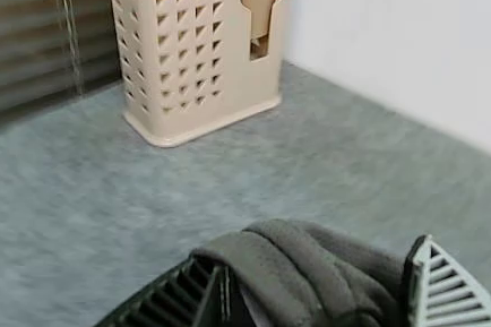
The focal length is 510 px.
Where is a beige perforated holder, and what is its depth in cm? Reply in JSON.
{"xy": [199, 41], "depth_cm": 39.5}
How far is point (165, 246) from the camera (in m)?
0.346
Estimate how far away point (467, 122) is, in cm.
47.2
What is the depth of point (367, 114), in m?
0.506
